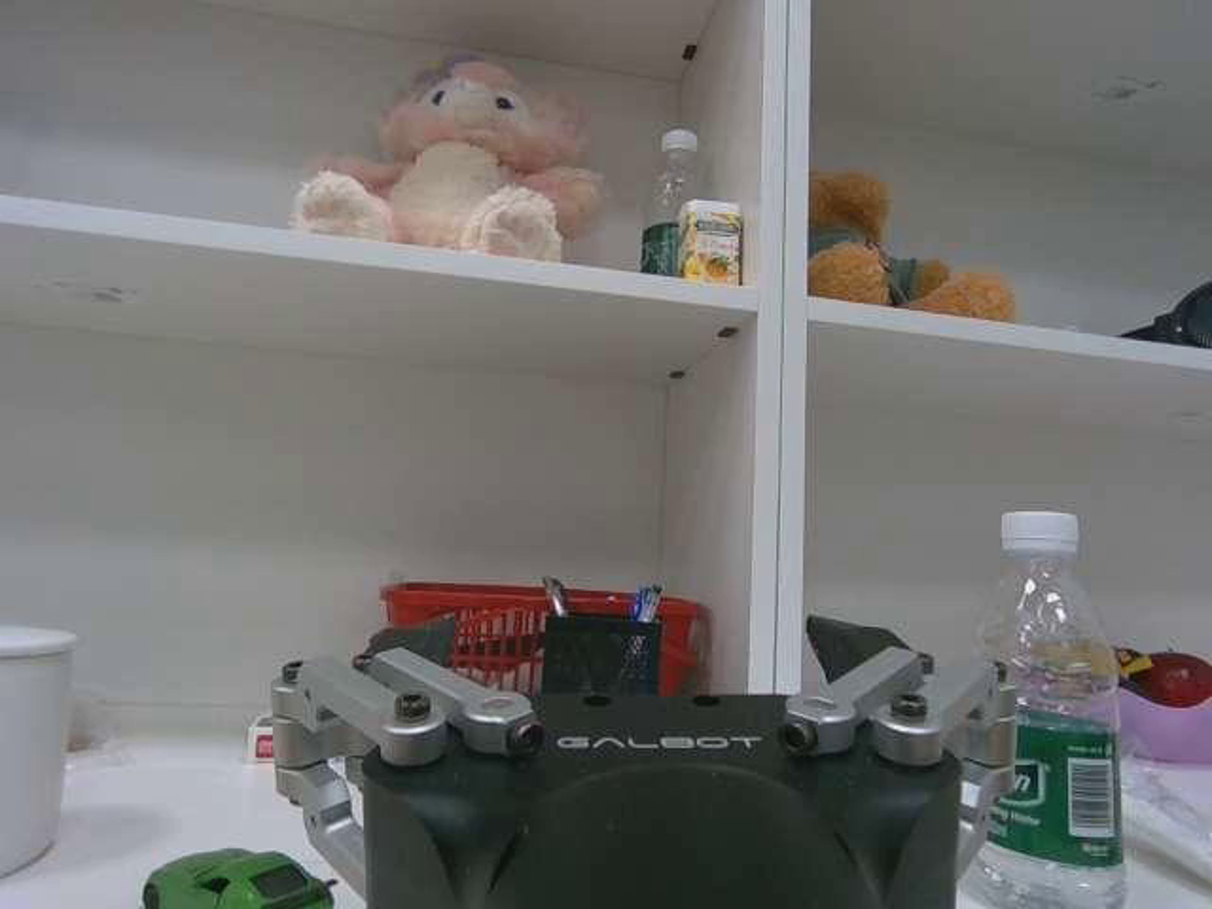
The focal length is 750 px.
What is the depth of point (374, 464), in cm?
70.3
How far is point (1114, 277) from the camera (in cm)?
89.5
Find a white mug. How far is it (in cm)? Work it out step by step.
Pixel: (35, 654)
Opposite edges: (37, 629), (37, 856)
Span in pixels = 856 - 629 = 227 px
Physical span ≈ 9.8 cm
Distance from the camera = focal length * physical span / span in pixels = 750 * 9.8 / 227 = 32.4 cm
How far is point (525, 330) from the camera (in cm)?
60.7
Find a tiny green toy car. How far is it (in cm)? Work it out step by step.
Pixel: (230, 879)
Opposite edges: (148, 878), (317, 878)
Span in pixels = 317 - 148 = 169 px
Physical span ≈ 6.5 cm
Distance from the camera = focal length * physical span / span in pixels = 750 * 6.5 / 169 = 28.8 cm
